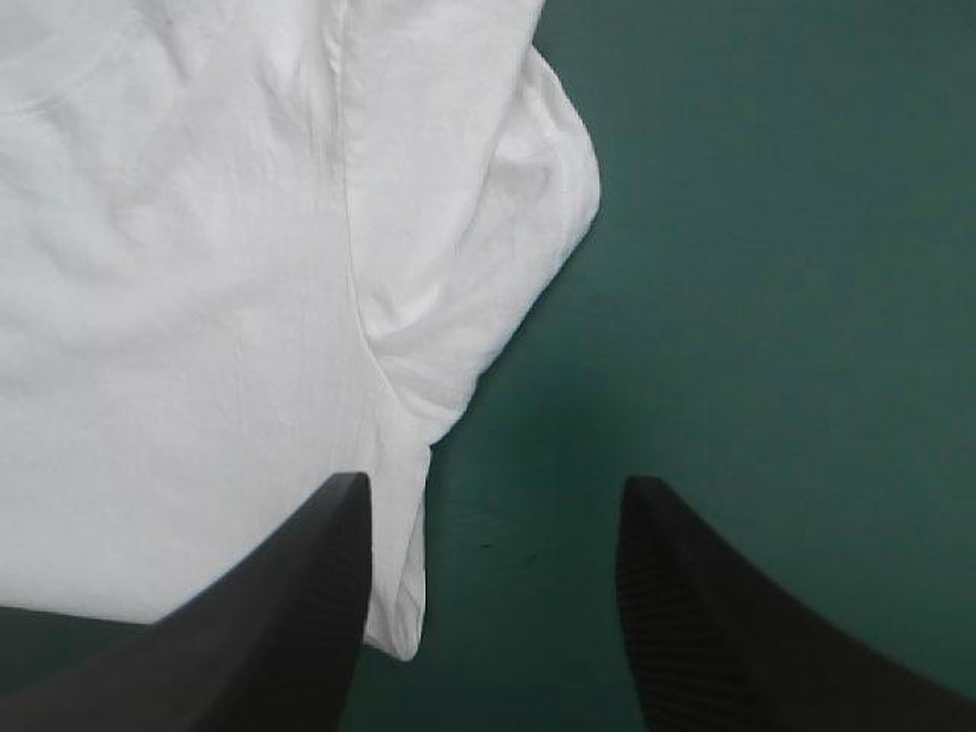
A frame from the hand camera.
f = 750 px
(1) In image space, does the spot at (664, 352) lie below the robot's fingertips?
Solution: No
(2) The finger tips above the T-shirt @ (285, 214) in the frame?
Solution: No
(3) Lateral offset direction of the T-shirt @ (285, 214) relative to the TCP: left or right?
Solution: Left
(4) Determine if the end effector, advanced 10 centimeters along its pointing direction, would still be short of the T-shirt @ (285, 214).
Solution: Yes
